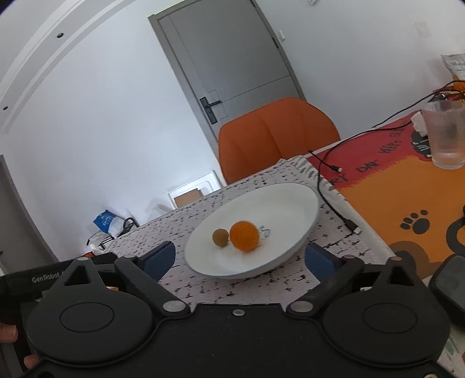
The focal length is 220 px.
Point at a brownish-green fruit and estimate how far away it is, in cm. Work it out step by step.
Location: (220, 237)
Endpoints: (220, 228), (220, 247)
Size in the image = 247 − 228 = 19 px
Physical size ≈ 3.0 cm
Depth = focal length × physical size / size in the image = 220 × 3.0 / 19 = 34.7 cm
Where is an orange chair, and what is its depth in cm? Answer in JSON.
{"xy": [276, 134], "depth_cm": 82.9}
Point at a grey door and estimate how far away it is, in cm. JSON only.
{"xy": [232, 58], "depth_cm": 149.8}
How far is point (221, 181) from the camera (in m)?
1.838
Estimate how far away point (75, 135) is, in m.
1.639
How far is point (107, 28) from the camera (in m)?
1.297
